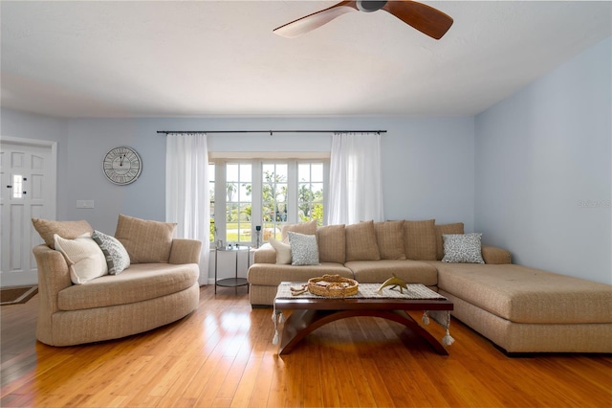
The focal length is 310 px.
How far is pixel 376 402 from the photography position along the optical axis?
5.78 ft

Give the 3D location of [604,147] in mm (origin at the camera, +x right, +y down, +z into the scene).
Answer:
(2507, -469, 2629)

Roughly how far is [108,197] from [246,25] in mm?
3607

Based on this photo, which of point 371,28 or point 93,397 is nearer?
point 93,397

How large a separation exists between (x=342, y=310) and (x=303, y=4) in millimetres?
2208

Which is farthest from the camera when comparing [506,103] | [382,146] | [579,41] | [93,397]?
[382,146]

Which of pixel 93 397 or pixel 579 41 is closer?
pixel 93 397

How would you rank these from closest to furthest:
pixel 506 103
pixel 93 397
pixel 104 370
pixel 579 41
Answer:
pixel 93 397
pixel 104 370
pixel 579 41
pixel 506 103

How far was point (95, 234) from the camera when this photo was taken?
3.05 meters

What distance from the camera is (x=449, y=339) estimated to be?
7.74ft

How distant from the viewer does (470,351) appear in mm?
2443

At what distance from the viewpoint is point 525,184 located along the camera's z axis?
3.55 metres

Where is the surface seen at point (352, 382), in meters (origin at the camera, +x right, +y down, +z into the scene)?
(0.29, 1.12, 1.97)

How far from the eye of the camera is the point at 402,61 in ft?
9.62

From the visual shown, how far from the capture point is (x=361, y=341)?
2607mm

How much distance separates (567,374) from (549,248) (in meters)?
1.47

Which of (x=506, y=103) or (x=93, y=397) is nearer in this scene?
(x=93, y=397)

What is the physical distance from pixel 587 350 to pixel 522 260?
1401 millimetres

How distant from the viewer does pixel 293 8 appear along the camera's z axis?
2.15m

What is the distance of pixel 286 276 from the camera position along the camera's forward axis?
3.48 metres

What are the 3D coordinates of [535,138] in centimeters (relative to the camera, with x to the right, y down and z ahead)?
(249, -71, 341)

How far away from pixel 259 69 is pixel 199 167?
199 cm

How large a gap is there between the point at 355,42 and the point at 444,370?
256cm
